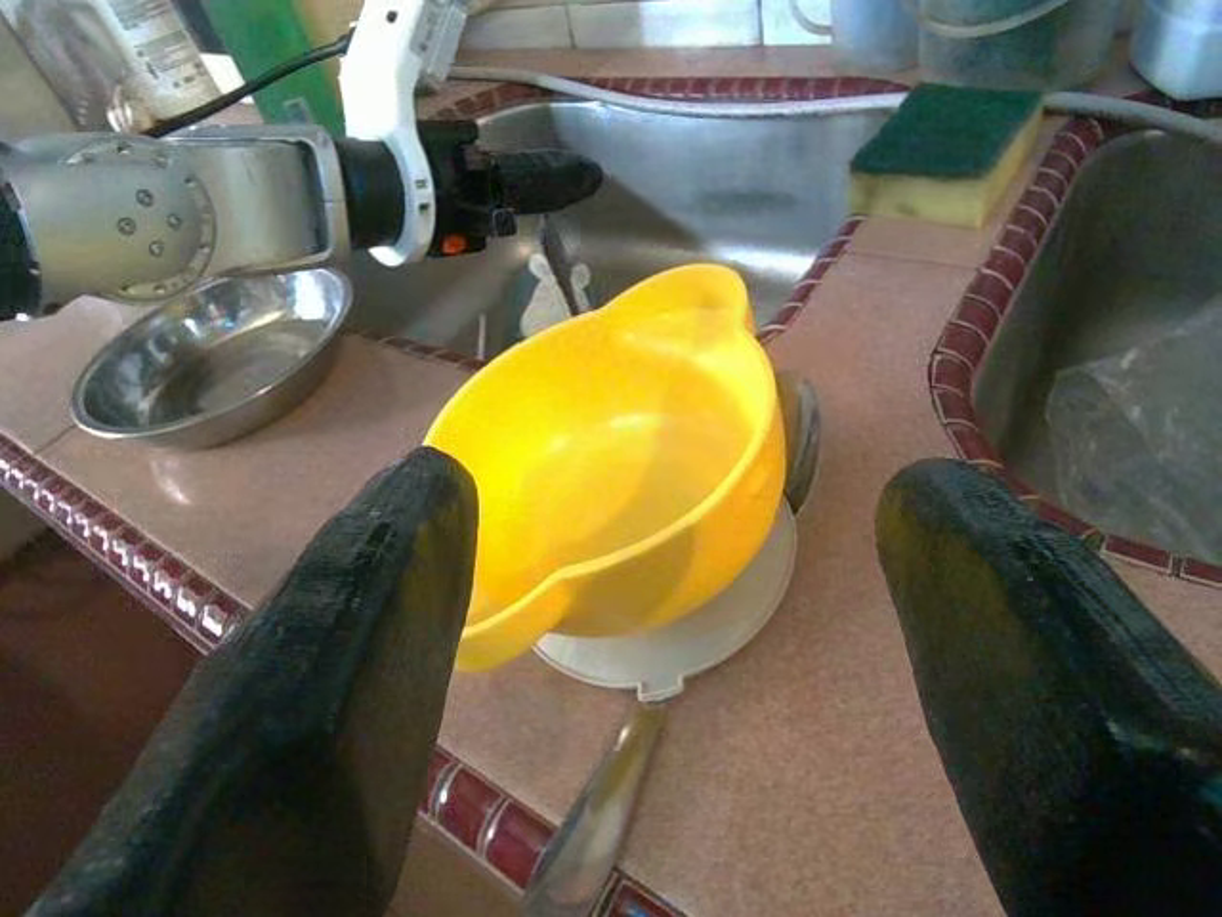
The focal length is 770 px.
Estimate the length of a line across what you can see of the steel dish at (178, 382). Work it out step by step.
Real size ≈ 13.7 cm
Edge pixels: (85, 429), (352, 295)
Size in the image = √((352 - 85)² + (429 - 295)²) = 299 px
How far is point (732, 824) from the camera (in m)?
0.195
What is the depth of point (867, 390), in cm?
29.5
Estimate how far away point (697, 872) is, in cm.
18.9
